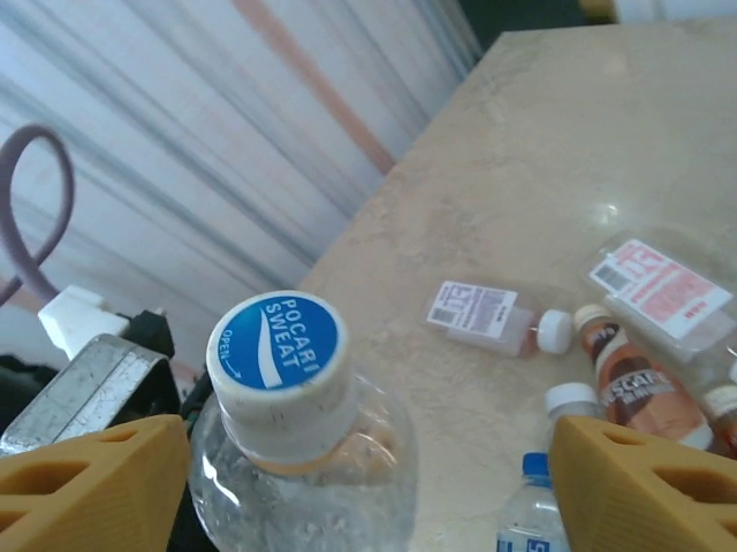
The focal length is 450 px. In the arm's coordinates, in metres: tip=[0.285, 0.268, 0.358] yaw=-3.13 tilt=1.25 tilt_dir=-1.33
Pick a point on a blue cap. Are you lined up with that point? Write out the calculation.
Blue cap: pixel (276, 339)
Spot straight below the gripper: below the image
Error right in the image ≈ -0.010 m
Error up in the image ≈ 0.016 m
Image right, in the arm's axes = (cos(yaw), sin(yaw)) = (cos(-3.13), sin(-3.13)) = (-1.000, -0.012)
Image up, in the arm's axes = (-sin(yaw), cos(yaw)) = (0.012, -1.000)
Move = error right × image right + error up × image up = -0.010 × (-1.000, -0.012) + 0.016 × (0.012, -1.000) = (0.010, -0.016) m
Target = tip + move = (0.285, 0.268) + (0.010, -0.016) = (0.295, 0.252) m
Distance to move = √(0.010² + (-0.016)²) = 0.019 m
Lined up (within 0.02 m)? 0.019 < 0.02, so yes
